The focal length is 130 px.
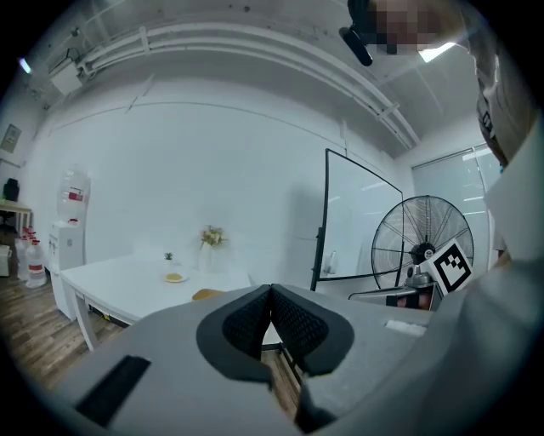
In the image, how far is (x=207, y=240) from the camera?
0.76 metres

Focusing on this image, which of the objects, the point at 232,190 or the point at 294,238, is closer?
the point at 232,190

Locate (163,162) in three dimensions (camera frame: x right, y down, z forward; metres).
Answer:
(-0.856, -0.449, 0.789)

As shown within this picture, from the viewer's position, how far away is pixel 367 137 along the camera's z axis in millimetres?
1562

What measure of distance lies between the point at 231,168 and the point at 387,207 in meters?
1.52

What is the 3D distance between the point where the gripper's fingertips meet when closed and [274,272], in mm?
950

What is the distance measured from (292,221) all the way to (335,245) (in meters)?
0.39

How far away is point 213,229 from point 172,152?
726 mm

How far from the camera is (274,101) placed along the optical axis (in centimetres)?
111.6

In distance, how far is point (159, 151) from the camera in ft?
2.55

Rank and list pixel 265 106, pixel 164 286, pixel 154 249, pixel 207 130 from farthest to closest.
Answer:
pixel 265 106 > pixel 207 130 > pixel 154 249 > pixel 164 286

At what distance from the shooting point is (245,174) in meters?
0.97

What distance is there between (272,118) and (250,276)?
145.8 cm

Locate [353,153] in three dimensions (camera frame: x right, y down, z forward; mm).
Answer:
(1049, -836, 1378)

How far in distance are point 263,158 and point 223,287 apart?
98.8cm

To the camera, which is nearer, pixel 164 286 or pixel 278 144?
pixel 164 286

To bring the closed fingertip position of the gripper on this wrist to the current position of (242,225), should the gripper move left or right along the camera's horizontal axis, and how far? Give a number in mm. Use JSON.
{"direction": "left", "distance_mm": 223}

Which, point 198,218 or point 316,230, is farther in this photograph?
point 316,230

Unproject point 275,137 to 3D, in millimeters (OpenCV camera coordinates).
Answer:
(40, -758, 1077)

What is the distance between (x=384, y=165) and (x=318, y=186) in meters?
1.61

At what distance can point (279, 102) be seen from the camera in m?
1.13

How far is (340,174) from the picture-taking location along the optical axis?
86.2cm

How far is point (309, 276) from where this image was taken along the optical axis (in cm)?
107.0

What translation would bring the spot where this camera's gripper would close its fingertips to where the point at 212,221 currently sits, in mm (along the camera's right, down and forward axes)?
(-433, -31, 769)

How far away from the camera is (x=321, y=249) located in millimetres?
763

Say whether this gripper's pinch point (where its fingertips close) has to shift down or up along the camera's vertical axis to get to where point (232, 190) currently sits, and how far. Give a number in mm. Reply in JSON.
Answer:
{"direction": "up", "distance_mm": 269}

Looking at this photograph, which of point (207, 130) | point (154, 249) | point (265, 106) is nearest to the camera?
point (154, 249)
